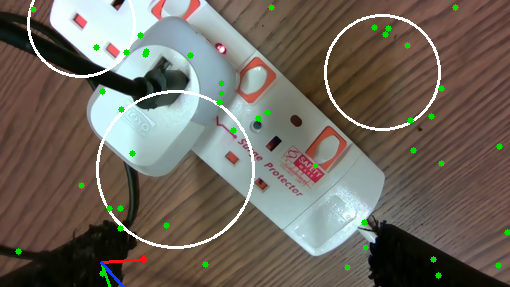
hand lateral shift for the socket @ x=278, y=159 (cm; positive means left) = -1.4
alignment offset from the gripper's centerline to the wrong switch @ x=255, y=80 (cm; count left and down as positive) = -0.1, -4.5
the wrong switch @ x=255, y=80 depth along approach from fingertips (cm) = 6.3
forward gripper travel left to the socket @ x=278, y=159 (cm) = 5.2
